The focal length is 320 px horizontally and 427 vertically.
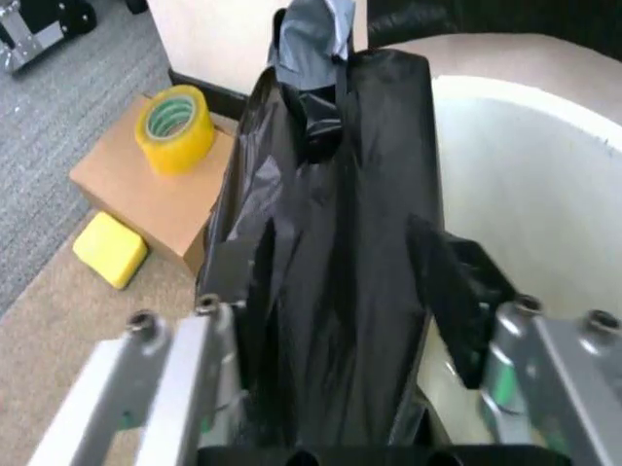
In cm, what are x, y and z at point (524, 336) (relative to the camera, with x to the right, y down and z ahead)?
(5.5, 2.0, 8.2)

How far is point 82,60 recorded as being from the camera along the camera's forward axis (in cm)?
87.0

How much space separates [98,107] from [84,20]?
0.358 m

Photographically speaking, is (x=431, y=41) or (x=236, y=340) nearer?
(x=236, y=340)

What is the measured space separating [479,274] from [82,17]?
1212 mm

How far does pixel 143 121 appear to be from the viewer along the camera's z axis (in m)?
0.523

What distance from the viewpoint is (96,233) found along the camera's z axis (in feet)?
1.664

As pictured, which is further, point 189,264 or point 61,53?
point 61,53

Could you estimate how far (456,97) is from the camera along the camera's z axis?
20.4 centimetres

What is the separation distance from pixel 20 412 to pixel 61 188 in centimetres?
34.3

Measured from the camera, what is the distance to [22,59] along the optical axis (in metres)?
0.832

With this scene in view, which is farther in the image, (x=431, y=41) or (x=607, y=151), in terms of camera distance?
(x=431, y=41)

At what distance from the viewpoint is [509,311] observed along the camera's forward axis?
0.286ft

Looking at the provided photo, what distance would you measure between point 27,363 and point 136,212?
0.694 ft

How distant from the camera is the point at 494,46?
0.320m

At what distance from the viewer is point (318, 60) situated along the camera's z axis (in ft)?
0.551

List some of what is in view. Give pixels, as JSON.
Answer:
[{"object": "garbage bag", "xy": [336, 223]}]

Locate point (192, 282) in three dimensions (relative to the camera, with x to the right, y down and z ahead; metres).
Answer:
(-0.180, 0.056, 0.477)
